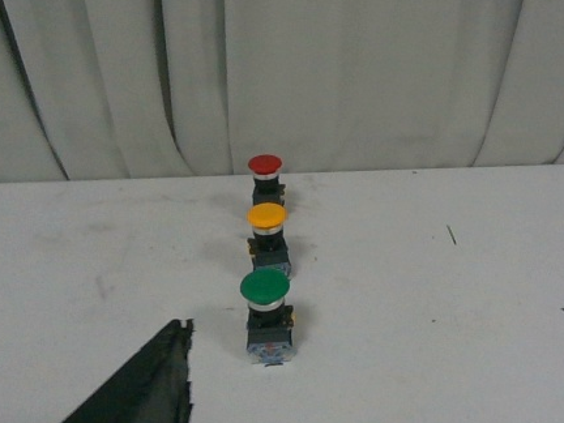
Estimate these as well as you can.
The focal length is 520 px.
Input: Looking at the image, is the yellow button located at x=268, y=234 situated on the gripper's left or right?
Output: Left
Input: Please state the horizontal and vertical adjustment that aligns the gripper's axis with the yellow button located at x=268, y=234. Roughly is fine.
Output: 6 centimetres to the left and 20 centimetres down
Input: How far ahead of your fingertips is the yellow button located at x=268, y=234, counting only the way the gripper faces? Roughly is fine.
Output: 33 centimetres
